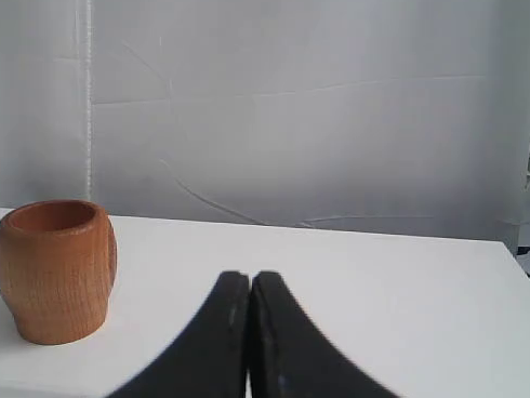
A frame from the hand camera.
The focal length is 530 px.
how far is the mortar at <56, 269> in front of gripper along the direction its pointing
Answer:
0.298 m
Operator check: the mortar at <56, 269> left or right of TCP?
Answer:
left
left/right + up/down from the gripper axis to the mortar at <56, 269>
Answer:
0.155 m to the left / 0.147 m down
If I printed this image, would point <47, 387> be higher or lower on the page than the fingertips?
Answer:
lower
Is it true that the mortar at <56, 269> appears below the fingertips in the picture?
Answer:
no
